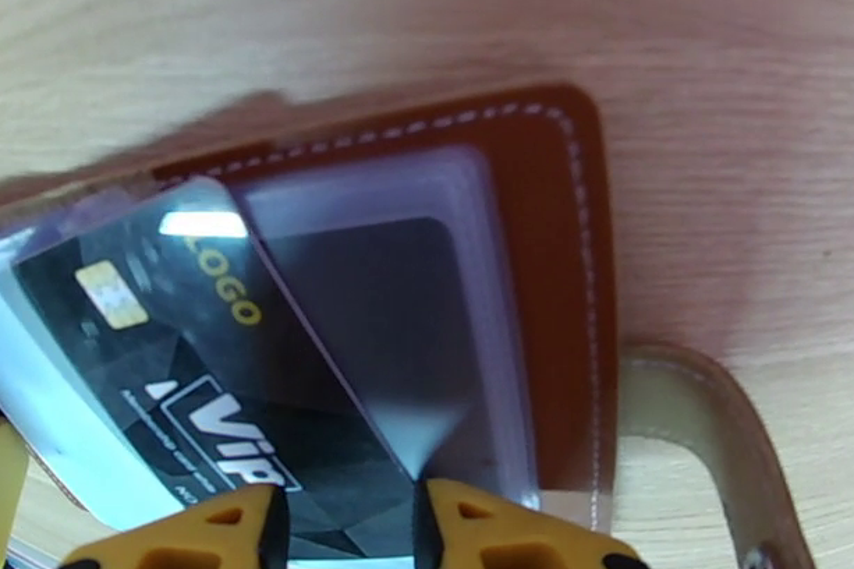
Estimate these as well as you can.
- the black credit card near [166, 310] relative to the jaws, all three axes please
Answer in millimeters. Answer in a sentence.
- The three-part move needed to put the fingertips on the black credit card near [166, 310] is 30 millimetres to the left, 30 millimetres up and 15 millimetres forward.
